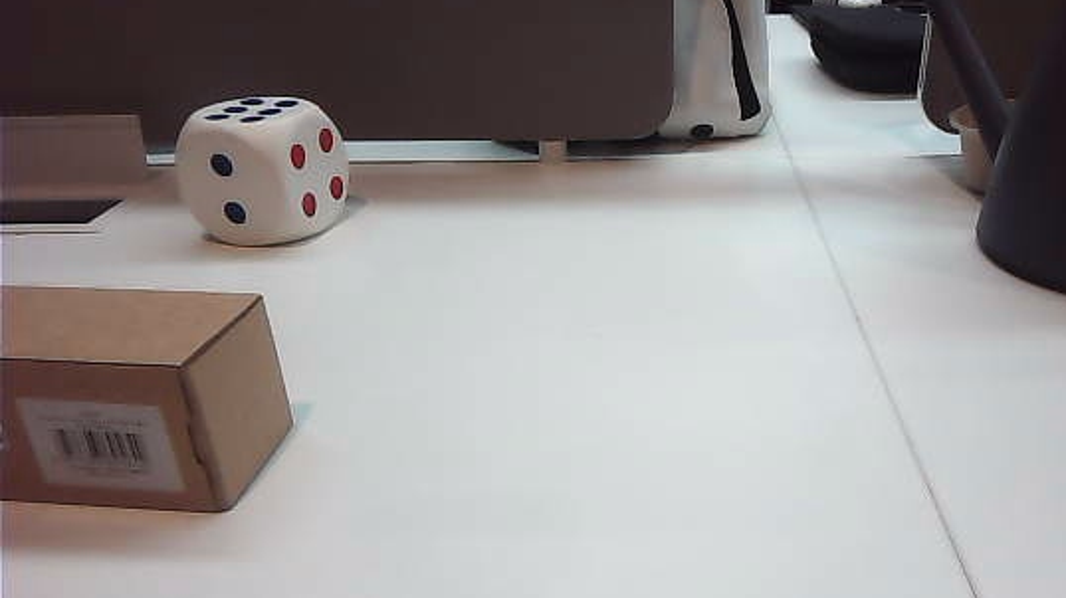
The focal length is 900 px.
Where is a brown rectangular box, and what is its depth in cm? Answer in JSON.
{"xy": [143, 397], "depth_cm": 33.7}
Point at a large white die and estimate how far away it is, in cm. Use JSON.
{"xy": [262, 159], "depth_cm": 56.7}
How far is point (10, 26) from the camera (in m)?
0.700
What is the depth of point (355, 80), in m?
0.721
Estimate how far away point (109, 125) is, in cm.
70.1
